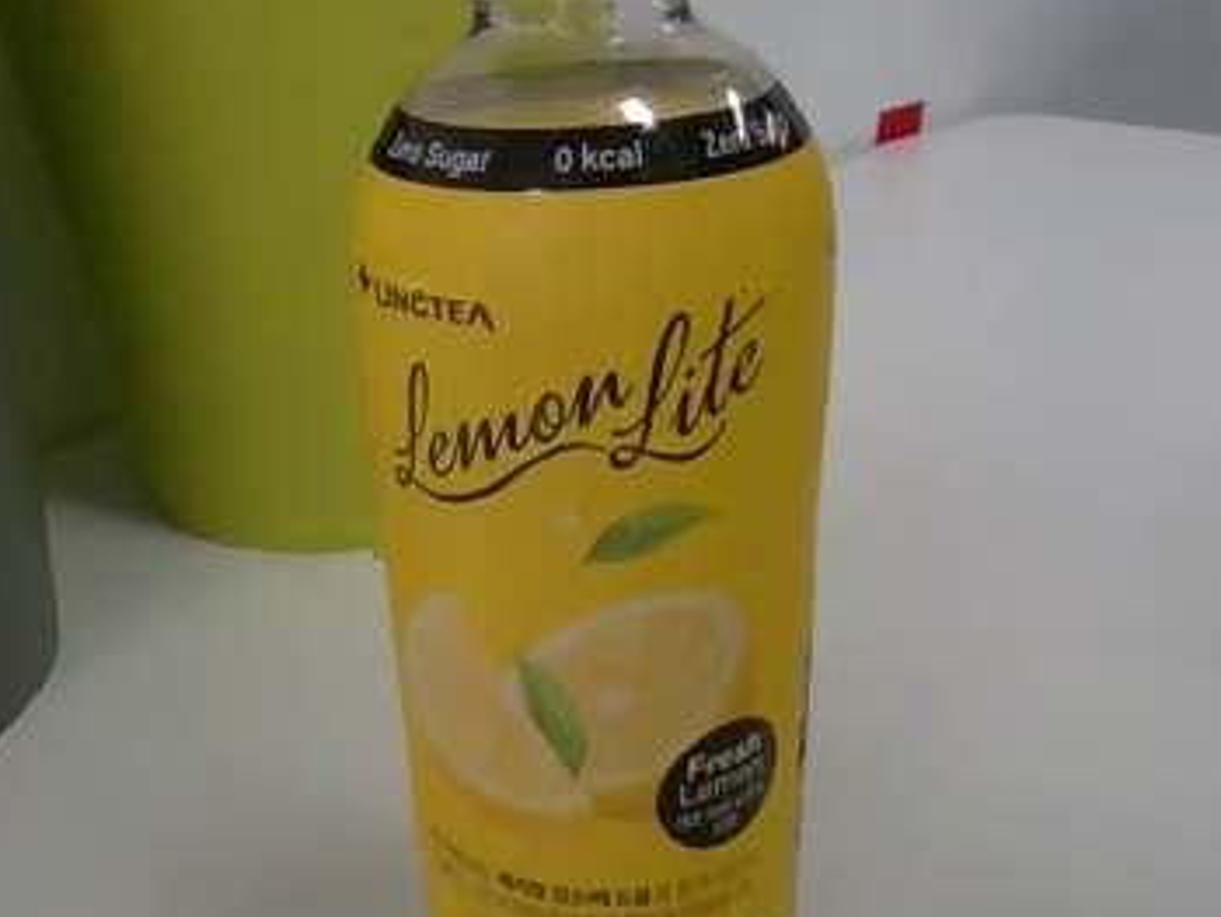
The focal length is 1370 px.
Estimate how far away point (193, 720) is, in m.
0.36
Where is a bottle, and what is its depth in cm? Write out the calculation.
Pixel: (601, 521)
Edges: (368, 432), (825, 432)
Size in the image = 825 − 368 = 457 px
True size ≈ 6.0 cm
Distance = focal length × true size ÷ size in the image = 1370 × 6.0 ÷ 457 = 18.0 cm
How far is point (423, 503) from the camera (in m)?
0.18
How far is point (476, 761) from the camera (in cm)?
19.6
